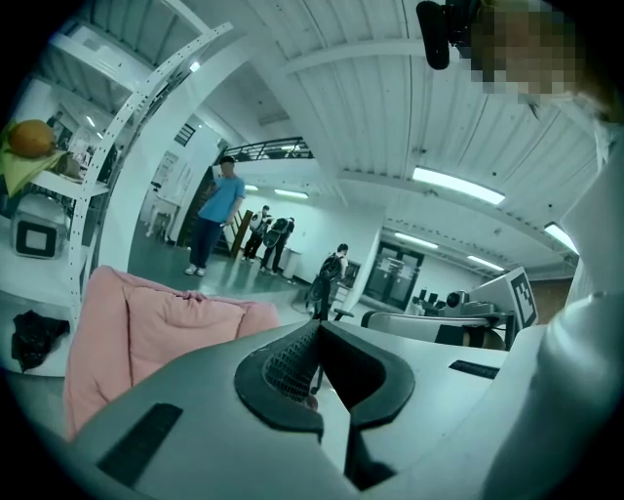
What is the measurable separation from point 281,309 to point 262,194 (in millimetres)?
3726

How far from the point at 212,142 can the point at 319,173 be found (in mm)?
2335

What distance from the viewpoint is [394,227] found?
3.819 m

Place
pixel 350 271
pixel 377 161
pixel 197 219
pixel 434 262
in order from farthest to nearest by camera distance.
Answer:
pixel 434 262 > pixel 350 271 > pixel 377 161 > pixel 197 219

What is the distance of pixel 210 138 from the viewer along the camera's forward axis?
2.197 m

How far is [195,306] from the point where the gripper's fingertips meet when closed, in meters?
0.467

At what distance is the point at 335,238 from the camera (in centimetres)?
361.1

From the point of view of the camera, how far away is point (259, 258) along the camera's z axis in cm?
380.2

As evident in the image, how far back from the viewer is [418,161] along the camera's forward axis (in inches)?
63.50

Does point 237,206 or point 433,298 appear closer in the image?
point 237,206

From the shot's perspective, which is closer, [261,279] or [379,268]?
[261,279]

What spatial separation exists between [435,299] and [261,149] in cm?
610.2

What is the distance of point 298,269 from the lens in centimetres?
374.6

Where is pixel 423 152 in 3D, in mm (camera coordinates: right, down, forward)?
(1366, -1245, 1440)

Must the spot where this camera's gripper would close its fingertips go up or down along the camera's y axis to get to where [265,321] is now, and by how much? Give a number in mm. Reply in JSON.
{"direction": "down", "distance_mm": 208}

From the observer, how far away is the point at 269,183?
13.757 ft

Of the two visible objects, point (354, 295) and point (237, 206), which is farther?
point (354, 295)

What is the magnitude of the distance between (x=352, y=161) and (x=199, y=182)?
9.152 ft

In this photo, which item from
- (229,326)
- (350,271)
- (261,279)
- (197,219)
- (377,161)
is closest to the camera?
(229,326)

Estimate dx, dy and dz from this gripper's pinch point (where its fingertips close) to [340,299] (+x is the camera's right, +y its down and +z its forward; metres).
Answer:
(0.509, 1.012, 2.961)

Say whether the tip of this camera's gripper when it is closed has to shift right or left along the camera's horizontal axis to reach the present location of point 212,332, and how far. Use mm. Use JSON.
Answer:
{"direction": "left", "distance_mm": 334}

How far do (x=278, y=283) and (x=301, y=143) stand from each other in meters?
3.462

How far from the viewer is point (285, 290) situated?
2.689 metres

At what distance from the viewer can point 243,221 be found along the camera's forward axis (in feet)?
10.968

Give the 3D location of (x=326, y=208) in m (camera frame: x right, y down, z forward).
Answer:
(0.248, -1.102, 3.825)

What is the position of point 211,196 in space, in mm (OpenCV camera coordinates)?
(-1298, -654, 1530)

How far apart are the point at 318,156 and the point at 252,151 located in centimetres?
323.4
